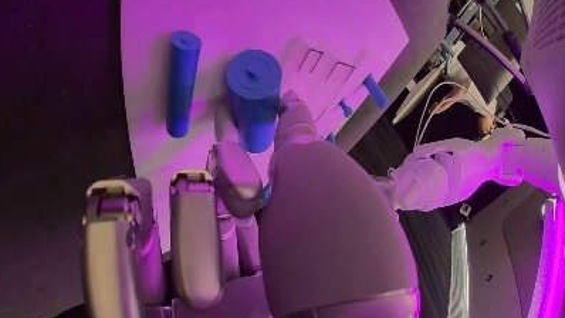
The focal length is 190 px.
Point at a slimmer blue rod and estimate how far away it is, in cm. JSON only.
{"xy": [182, 81], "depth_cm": 8.2}
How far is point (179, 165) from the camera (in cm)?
15.2
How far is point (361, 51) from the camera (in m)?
0.191
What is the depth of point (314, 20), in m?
0.122
